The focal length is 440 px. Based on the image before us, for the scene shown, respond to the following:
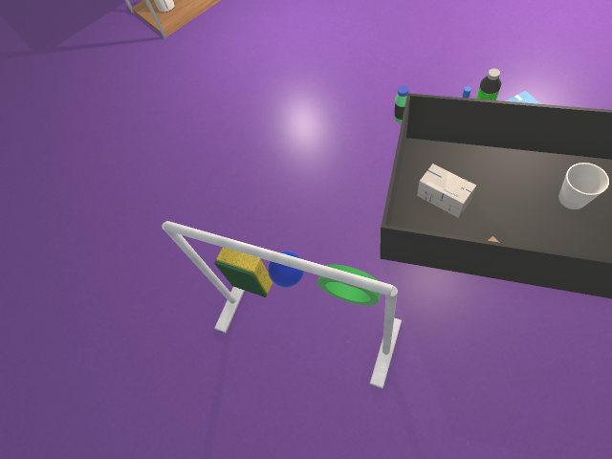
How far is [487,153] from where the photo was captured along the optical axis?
1209 mm

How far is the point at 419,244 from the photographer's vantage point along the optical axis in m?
0.987

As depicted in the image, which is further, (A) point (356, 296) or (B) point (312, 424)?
(B) point (312, 424)

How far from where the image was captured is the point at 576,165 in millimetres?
1054

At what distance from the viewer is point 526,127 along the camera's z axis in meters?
1.123

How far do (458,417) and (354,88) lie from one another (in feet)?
3.230

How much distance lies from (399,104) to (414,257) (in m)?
0.462

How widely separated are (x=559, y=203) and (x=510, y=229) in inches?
5.85

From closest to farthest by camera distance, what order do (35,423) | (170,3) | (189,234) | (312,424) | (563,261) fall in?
(189,234) < (563,261) < (312,424) < (35,423) < (170,3)

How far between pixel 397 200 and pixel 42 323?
1.001 meters

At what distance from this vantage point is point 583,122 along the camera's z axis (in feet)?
3.490

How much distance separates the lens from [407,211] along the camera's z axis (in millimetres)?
1159

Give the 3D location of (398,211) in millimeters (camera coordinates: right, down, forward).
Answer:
(246, -47, 1163)

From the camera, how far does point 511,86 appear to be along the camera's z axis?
4.298 feet

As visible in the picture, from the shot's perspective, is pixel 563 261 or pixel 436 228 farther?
pixel 436 228

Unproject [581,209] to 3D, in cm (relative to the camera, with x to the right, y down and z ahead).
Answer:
(69.0, -4.9, 109.3)

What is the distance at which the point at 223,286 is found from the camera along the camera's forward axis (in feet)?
3.310
